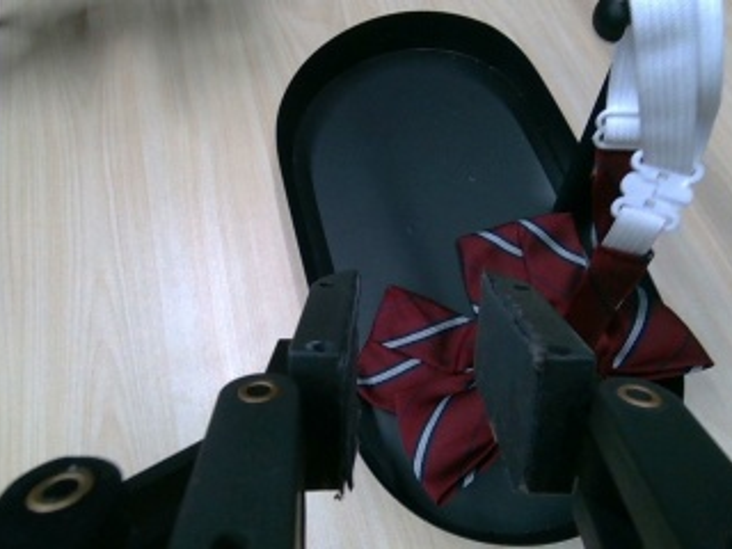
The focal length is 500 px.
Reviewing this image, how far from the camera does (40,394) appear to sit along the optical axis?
27.9cm

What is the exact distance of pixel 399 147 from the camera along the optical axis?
0.304 metres

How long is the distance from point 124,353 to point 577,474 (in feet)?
0.877

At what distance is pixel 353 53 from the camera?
319 mm

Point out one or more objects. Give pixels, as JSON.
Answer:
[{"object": "bow tie", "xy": [442, 424]}]

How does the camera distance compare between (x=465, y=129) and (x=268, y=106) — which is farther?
(x=268, y=106)

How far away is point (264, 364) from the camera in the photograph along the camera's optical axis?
0.880ft

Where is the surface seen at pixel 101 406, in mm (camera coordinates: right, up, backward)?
(-144, -72, -272)

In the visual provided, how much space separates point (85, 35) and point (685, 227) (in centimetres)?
43.4

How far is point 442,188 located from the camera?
0.290 m

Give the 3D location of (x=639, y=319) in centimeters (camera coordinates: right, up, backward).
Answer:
(11.6, -1.9, -20.9)

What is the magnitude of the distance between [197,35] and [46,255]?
0.190m

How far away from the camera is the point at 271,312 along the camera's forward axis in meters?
0.279

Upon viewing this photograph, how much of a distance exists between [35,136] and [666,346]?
40.7 centimetres

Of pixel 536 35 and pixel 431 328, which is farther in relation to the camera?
pixel 536 35

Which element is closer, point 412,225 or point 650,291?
point 650,291

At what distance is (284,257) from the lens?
29.0 centimetres

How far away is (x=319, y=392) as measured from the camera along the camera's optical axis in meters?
0.073
